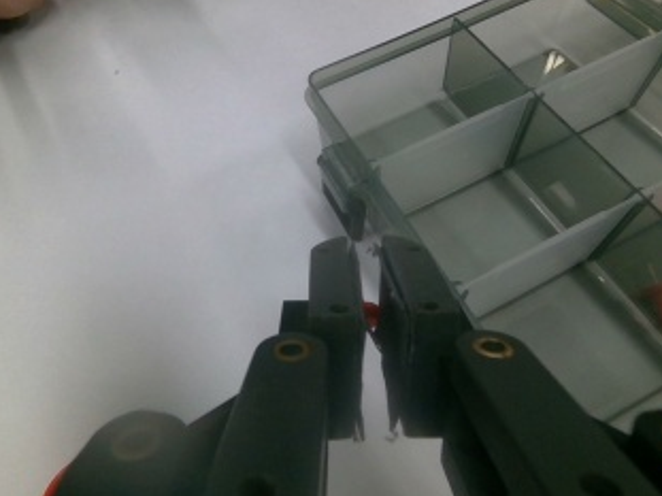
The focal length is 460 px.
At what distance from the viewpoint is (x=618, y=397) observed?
0.480 feet

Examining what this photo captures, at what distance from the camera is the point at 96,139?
223mm

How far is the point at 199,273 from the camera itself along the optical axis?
182 millimetres

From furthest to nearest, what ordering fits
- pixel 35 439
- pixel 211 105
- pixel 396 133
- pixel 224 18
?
pixel 224 18 > pixel 211 105 > pixel 396 133 > pixel 35 439

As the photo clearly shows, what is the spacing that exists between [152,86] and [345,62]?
118 mm

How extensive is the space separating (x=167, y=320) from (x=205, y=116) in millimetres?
103

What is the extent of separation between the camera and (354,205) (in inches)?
6.26

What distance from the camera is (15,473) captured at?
15.3 cm

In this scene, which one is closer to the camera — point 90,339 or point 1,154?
point 90,339

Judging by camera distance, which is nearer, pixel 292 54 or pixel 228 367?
pixel 228 367

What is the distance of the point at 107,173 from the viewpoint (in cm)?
21.2

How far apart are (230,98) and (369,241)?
0.10 metres

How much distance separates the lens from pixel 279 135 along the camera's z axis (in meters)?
0.21

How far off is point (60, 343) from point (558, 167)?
0.19 metres

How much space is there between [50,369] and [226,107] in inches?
5.37

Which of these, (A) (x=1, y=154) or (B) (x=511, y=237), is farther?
(A) (x=1, y=154)

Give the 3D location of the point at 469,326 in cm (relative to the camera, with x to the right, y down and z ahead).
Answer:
(2.3, 1.3, 7.9)

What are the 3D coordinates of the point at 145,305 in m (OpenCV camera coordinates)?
(-0.071, 0.022, 0.177)

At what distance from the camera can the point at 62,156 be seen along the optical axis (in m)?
0.22

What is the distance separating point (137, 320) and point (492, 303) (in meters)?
0.13

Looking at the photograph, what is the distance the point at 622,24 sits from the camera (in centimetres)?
18.9

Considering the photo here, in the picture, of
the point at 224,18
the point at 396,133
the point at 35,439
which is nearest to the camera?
the point at 35,439

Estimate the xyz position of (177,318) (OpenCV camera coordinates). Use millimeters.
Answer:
(-58, 26, 173)
